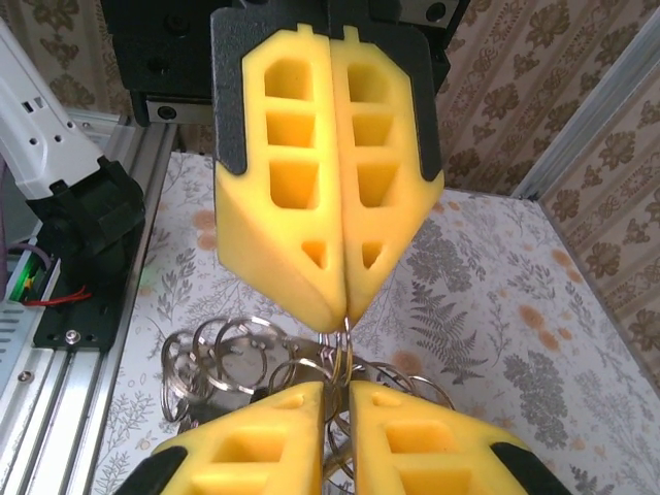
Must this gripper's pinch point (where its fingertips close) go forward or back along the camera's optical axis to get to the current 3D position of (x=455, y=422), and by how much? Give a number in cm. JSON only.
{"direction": "back", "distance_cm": 2.3}

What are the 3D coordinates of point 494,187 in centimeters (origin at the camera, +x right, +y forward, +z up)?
(35.4, 88.1, 13.2)

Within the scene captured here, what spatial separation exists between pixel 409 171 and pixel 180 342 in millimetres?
394

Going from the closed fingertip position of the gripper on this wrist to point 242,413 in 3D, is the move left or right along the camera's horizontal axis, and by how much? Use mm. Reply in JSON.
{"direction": "left", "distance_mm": 18}

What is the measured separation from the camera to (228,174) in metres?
0.08

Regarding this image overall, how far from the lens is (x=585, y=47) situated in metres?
0.66

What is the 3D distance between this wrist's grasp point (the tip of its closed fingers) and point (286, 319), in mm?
407

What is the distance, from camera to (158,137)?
2.119 feet

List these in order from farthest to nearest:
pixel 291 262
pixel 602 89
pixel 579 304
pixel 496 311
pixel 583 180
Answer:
pixel 583 180
pixel 602 89
pixel 579 304
pixel 496 311
pixel 291 262

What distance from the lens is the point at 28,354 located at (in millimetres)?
391

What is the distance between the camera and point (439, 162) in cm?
9.3

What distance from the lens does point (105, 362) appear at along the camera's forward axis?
40.7 cm

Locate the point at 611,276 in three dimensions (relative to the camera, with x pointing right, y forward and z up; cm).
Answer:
(49.0, 70.1, -5.2)

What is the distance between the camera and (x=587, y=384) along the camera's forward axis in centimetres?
54.8

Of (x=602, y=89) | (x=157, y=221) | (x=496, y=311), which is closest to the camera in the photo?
(x=157, y=221)

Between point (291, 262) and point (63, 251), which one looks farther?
point (63, 251)

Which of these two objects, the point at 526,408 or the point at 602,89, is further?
the point at 602,89

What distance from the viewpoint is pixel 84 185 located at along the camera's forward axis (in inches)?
13.97

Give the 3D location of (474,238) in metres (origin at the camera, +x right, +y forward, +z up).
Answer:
(0.244, 0.693, 0.015)

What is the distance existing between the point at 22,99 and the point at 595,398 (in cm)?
71.2

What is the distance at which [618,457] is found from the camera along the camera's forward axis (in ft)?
1.60

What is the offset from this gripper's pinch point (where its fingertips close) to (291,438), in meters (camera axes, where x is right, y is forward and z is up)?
(-0.008, -0.026, 0.003)

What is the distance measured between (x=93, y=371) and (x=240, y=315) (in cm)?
15.9

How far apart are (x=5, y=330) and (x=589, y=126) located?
937 millimetres

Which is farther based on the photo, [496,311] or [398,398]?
[496,311]

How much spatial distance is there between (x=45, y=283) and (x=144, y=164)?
22.9 cm

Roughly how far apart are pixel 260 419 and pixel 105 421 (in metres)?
0.39
